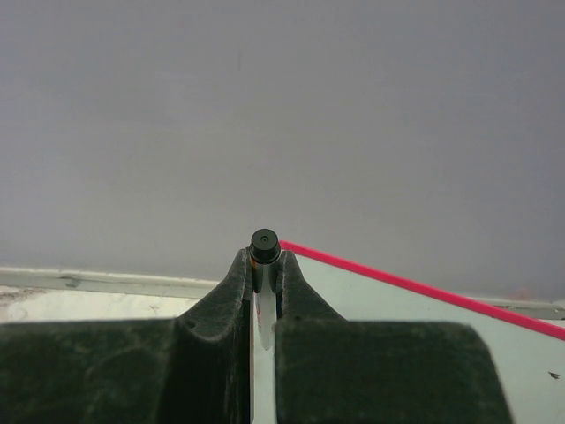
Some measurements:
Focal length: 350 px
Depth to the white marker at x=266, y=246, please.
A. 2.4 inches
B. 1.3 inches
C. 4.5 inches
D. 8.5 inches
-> C.
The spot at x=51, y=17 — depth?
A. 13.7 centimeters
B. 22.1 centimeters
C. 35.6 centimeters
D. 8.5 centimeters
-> C.
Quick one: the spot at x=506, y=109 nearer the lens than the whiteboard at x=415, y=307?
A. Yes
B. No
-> B.
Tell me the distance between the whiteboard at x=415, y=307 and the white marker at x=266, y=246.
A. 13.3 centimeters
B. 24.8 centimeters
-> A.
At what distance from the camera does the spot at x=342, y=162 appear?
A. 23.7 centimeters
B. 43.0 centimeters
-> B.
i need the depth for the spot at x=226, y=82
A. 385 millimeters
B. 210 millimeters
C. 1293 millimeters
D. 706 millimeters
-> A.
